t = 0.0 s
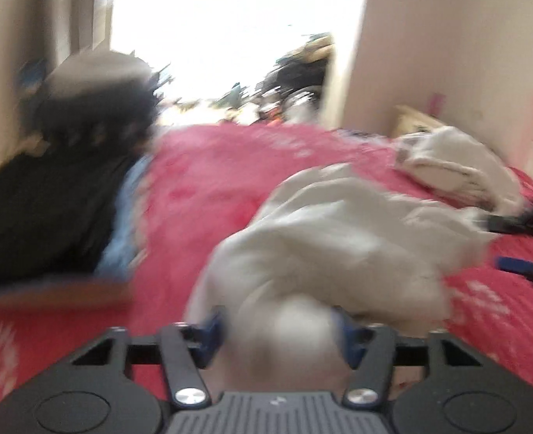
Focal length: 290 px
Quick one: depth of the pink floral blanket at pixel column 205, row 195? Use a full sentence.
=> In this image, the depth of the pink floral blanket at pixel column 205, row 195 is roughly 45.3 centimetres.
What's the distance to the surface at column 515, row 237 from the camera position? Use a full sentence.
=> The distance from the camera to the surface at column 515, row 237 comes out to 47.7 centimetres.
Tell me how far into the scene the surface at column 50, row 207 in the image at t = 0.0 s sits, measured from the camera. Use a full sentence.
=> The camera sees the surface at column 50, row 207 in the image at t = 0.0 s at a depth of 23.8 centimetres.
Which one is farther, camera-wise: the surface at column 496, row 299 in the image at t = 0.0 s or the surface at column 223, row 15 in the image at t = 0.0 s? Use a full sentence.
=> Of the surface at column 496, row 299 in the image at t = 0.0 s and the surface at column 223, row 15 in the image at t = 0.0 s, the more remote from the camera is the surface at column 223, row 15 in the image at t = 0.0 s.
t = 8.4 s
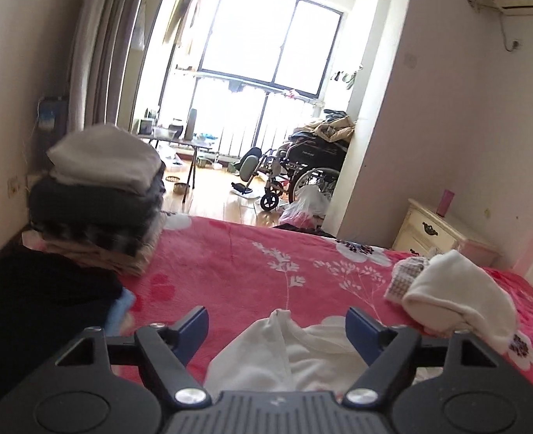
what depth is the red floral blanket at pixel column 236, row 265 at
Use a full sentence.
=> The distance between the lens and the red floral blanket at pixel column 236, row 265 is 63.6 centimetres.
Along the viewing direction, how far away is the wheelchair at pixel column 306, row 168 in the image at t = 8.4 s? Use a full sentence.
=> Along the camera's viewing axis, the wheelchair at pixel column 306, row 168 in the image at t = 8.4 s is 223.2 centimetres out.
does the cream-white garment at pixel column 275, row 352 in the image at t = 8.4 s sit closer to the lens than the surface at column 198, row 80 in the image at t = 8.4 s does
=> Yes.
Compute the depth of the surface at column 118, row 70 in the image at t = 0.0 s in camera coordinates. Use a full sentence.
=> The z-distance from the camera to the surface at column 118, row 70 in the image at t = 0.0 s is 49.4 centimetres.
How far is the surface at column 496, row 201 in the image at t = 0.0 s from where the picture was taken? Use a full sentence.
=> Looking through the camera, the surface at column 496, row 201 in the image at t = 0.0 s is about 53.5 centimetres away.
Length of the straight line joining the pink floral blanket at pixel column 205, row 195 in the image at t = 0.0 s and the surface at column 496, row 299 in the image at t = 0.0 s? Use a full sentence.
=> The pink floral blanket at pixel column 205, row 195 in the image at t = 0.0 s and the surface at column 496, row 299 in the image at t = 0.0 s sit about 46.9 centimetres from each other.
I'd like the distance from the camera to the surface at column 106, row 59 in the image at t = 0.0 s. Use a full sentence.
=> The surface at column 106, row 59 in the image at t = 0.0 s has a depth from the camera of 49.6 centimetres.
